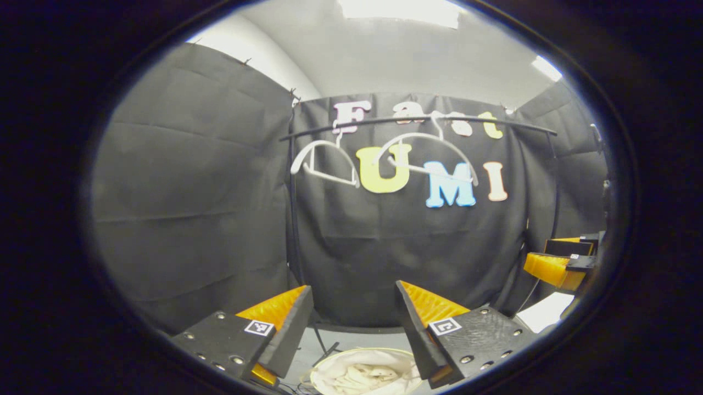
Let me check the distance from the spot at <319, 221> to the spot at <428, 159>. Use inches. Looks like 31.1 inches.
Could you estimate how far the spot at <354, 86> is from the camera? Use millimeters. Roughly 2349 millimeters.
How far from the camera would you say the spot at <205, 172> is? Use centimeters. The spot at <205, 172> sits about 58.5 centimeters away.
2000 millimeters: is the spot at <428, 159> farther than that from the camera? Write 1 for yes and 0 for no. 0
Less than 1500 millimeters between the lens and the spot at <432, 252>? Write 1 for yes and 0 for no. 1
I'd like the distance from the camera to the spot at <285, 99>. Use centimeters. About 118.6 centimeters from the camera.
